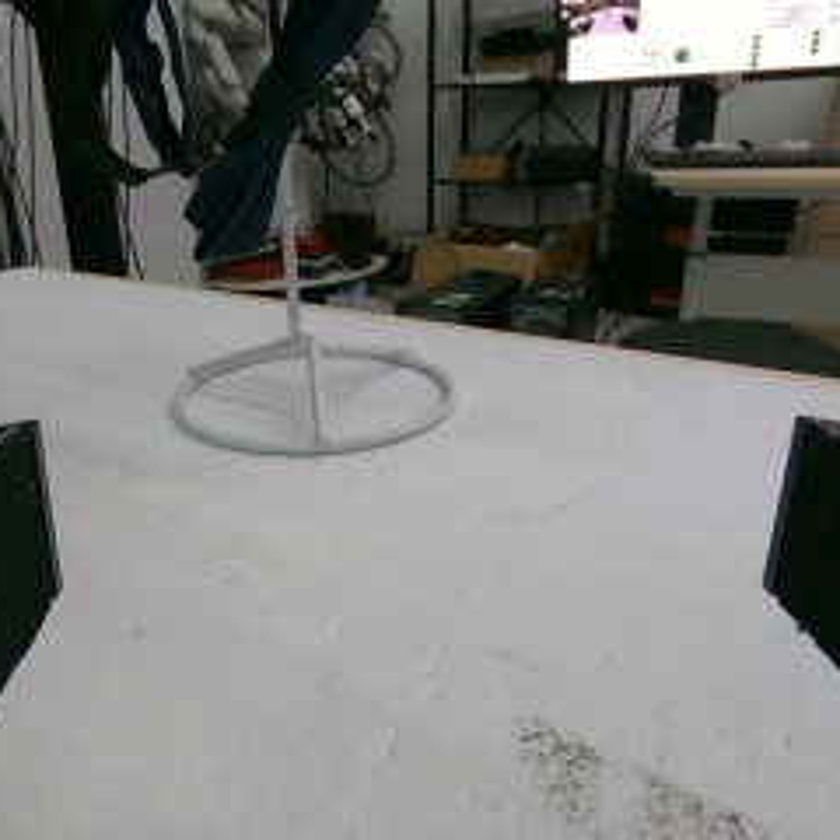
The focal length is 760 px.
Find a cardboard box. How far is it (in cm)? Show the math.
Location: (544, 250)
Edges: (416, 262), (590, 245)
Span in pixels = sqrt((590 - 416)^2 + (262 - 245)^2) = 175 px
Real span: about 61.0 cm
Distance from the camera = focal length * real span / span in pixels = 760 * 61.0 / 175 = 264.9 cm
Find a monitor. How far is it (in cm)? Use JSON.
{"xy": [631, 40], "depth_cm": 151.4}
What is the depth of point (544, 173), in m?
2.872
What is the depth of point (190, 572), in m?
0.239
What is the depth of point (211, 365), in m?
0.399
